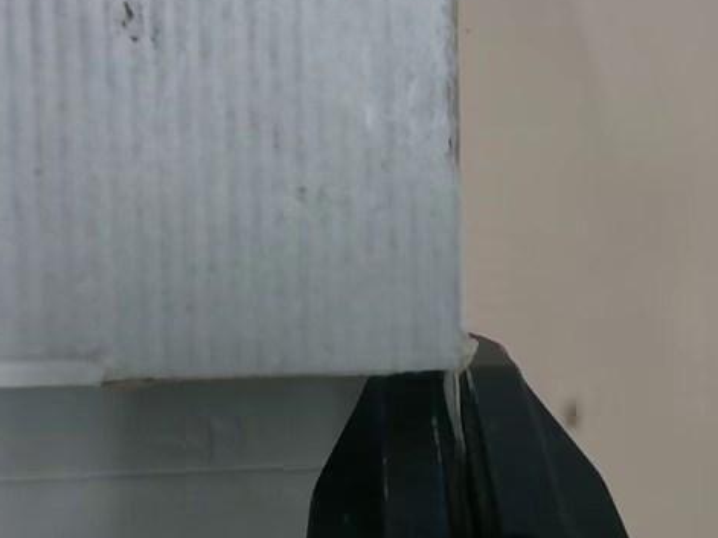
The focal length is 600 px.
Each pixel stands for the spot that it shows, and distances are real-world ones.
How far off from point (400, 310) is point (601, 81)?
141 millimetres

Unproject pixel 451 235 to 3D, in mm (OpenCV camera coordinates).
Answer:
(9, -3, 60)

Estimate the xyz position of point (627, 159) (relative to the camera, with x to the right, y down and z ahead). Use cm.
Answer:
(7.2, -2.9, 15.9)

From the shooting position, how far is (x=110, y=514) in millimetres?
105

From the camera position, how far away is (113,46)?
59 millimetres

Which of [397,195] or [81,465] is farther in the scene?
[81,465]

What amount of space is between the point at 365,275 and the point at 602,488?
3.4 cm

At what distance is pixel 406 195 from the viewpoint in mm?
59

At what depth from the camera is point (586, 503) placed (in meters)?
0.059

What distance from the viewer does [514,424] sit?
0.205ft

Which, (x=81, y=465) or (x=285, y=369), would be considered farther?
(x=81, y=465)

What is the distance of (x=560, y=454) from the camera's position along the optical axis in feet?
0.203

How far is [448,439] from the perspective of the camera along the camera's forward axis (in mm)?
64

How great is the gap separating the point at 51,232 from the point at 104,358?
0.013 meters

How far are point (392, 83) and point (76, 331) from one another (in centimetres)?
3.8

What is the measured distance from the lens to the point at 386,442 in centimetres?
6.1

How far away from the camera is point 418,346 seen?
0.060 m

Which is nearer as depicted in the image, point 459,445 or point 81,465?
point 459,445

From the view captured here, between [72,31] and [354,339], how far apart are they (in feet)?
0.130

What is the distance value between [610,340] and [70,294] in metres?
0.116

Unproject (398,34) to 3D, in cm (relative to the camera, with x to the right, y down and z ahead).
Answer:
(0.4, -2.3, 5.9)
